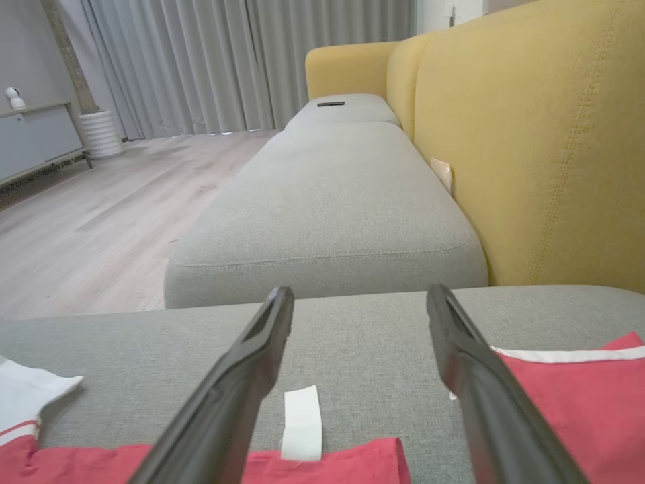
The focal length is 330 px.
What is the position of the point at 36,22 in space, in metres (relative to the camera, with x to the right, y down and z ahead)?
(-2.215, -1.702, 2.768)

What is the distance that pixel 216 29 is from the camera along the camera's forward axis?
3.28m

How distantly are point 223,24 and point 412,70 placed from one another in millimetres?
2588

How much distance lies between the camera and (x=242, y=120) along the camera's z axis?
3.64 metres

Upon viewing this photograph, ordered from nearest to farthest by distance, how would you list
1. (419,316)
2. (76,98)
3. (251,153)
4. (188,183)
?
(419,316)
(188,183)
(251,153)
(76,98)

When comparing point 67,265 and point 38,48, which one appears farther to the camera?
point 38,48

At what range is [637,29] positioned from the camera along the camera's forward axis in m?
0.31

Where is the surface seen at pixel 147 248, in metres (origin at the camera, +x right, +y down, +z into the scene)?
(-0.702, 0.029, 1.401)

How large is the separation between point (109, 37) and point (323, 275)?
400.6cm

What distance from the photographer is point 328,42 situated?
3.25 meters

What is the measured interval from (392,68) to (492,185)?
1870 millimetres

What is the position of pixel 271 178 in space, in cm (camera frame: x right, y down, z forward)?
(-11.8, -14.7, 80.4)

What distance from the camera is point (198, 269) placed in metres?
0.55

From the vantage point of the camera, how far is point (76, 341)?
0.36 meters

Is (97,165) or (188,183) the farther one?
(97,165)

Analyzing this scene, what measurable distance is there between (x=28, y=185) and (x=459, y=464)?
3.29 meters

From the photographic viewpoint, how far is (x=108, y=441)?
0.23 m

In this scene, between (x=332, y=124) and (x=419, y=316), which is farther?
(x=332, y=124)

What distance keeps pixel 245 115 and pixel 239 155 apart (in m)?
1.13

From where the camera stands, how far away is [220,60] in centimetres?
339.2

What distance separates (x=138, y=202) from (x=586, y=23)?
6.727 feet

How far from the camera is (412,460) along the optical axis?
19.2 centimetres

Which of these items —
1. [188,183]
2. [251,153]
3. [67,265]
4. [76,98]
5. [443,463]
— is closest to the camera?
[443,463]
